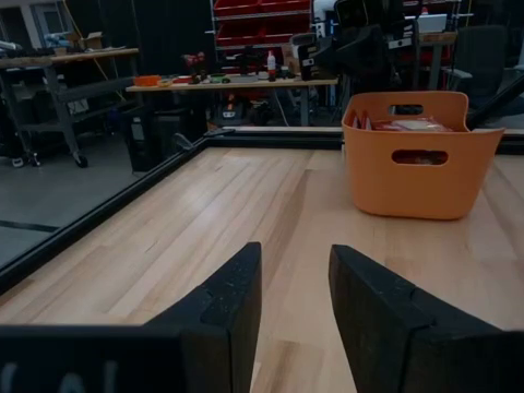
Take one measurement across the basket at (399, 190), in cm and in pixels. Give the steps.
Real span ≈ 16.6 cm
Edge pixels: (346, 155), (492, 155)
Span in the image = 492 - 346 = 146 px
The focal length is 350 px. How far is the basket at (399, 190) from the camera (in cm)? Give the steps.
Depth = focal length · real span / span in the image = 350 · 16.6 / 146 = 39.8 cm
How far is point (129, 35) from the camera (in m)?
3.658
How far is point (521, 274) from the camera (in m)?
0.334
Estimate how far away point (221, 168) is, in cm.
65.7
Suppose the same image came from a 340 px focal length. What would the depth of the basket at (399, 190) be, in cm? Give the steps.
Depth = focal length · real span / span in the image = 340 · 16.6 / 146 = 38.7 cm
